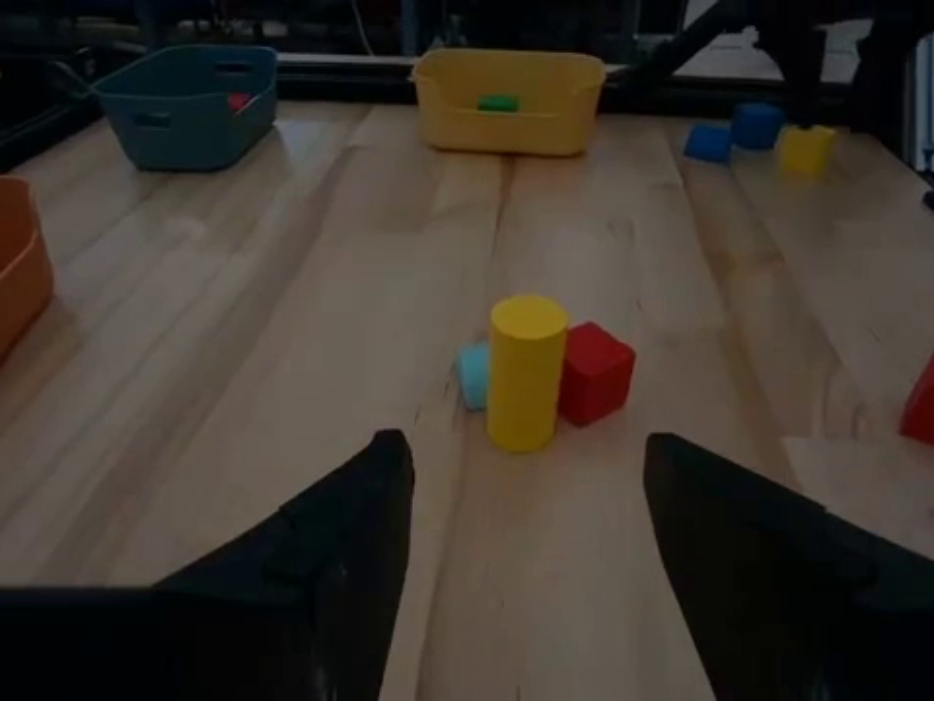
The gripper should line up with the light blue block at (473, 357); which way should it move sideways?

Left

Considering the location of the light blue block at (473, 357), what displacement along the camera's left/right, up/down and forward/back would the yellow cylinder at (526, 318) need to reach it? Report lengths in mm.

Left: 20 mm, then down: 14 mm, then forward: 48 mm

